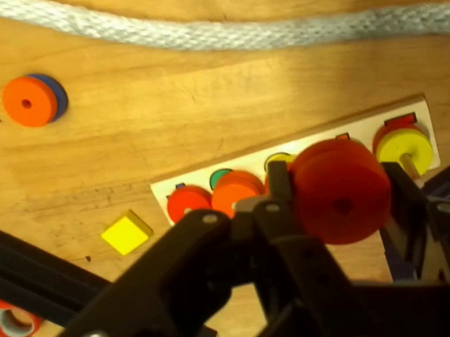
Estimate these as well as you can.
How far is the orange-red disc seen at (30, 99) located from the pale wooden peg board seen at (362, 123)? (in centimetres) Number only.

23.9

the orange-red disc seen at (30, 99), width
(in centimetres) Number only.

3.7

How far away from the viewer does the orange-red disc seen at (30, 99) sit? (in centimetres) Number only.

29.7

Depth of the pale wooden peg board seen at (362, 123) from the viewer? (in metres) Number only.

0.306

